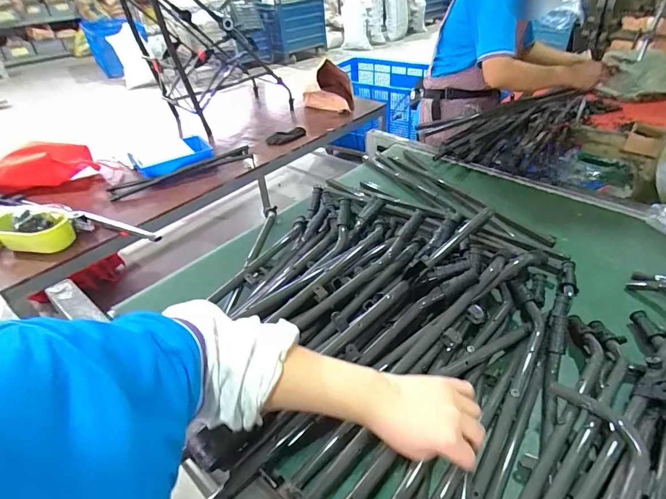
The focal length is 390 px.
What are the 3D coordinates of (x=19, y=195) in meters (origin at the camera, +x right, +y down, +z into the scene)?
(-1.163, -0.199, 1.551)

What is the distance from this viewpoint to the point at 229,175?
5.674 ft

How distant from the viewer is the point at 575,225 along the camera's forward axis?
3.112 ft

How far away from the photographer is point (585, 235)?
0.918m

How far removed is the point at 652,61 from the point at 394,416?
2095 mm

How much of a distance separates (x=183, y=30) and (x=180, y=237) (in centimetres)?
117.8

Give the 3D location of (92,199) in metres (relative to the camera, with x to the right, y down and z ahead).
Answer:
(-0.956, -0.198, 1.642)

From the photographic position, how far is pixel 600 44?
3.591 feet

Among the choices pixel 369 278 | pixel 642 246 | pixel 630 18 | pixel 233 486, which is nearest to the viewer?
pixel 233 486

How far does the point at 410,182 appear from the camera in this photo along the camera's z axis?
113.5 cm

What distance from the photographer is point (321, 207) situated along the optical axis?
92.5 centimetres

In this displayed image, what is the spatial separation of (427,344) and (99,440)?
0.479 metres

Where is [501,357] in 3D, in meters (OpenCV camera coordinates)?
(0.295, 0.188, 0.644)

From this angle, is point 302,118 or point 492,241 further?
point 302,118

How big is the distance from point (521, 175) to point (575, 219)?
22.0cm

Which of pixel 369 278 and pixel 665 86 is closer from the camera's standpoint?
pixel 369 278

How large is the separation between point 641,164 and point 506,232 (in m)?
0.713

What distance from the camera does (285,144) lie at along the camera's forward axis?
6.367 ft

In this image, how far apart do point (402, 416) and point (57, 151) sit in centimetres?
188.1

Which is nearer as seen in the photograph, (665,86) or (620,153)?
(620,153)

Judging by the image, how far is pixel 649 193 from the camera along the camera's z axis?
1048 millimetres

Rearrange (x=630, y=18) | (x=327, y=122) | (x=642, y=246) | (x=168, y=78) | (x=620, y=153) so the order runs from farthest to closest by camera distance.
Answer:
1. (x=327, y=122)
2. (x=168, y=78)
3. (x=620, y=153)
4. (x=630, y=18)
5. (x=642, y=246)

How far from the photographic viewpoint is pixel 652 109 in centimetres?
158.1
